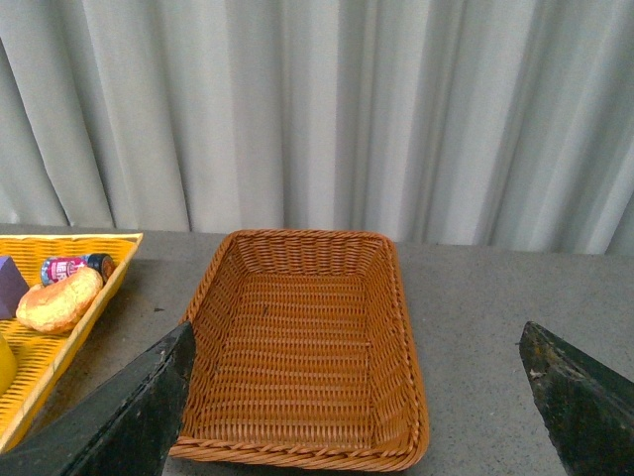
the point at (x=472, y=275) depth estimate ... 0.62 m
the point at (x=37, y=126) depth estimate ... 0.61 m
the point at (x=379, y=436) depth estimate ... 0.36 m
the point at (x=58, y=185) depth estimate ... 0.68 m
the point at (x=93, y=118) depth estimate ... 0.64 m
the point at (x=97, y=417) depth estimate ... 0.07 m
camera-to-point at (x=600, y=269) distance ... 0.64 m
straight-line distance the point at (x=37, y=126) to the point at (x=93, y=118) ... 0.08 m
